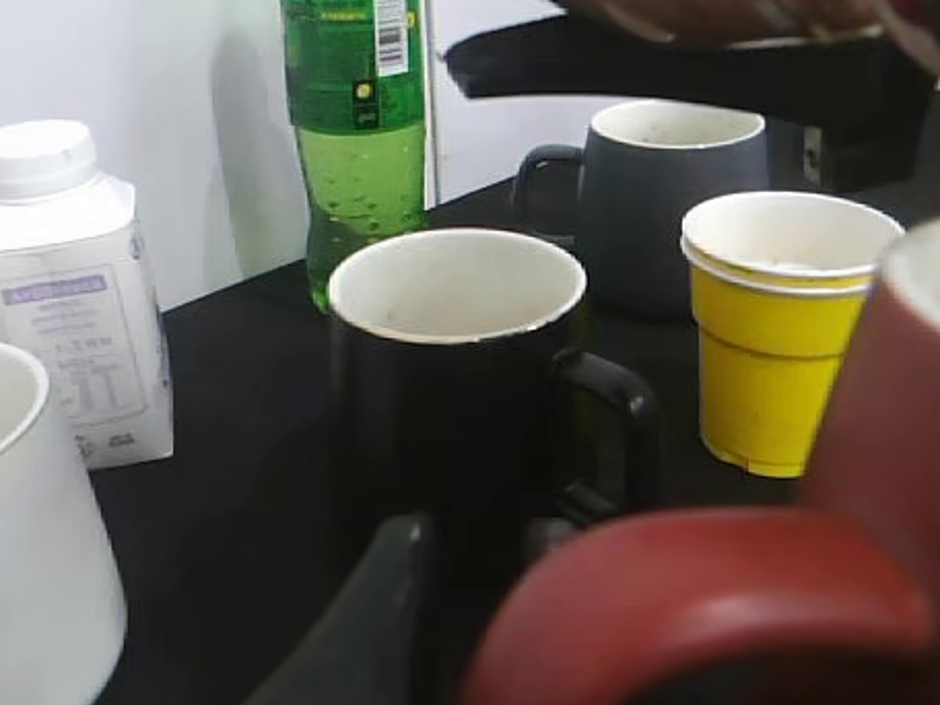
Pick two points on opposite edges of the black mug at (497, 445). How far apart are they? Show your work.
Actual span ≈ 11.5 cm
Edge pixels: (492, 230), (500, 575)
Apparent span = √((500 - 492)² + (575 - 230)²) = 345 px
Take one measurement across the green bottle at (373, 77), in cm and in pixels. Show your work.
Actual span ≈ 5.6 cm
Edge pixels: (289, 85), (421, 73)
Apparent span = √((421 - 289)² + (85 - 73)²) = 133 px
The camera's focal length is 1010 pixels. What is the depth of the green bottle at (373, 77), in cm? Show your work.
Depth = focal length × actual span / apparent span = 1010 × 5.6 / 133 = 42.5 cm
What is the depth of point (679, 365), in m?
0.432
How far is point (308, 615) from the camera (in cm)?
30.1
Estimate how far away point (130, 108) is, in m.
0.459
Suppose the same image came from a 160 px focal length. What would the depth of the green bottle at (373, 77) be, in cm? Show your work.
Depth = focal length × actual span / apparent span = 160 × 5.6 / 133 = 6.7 cm
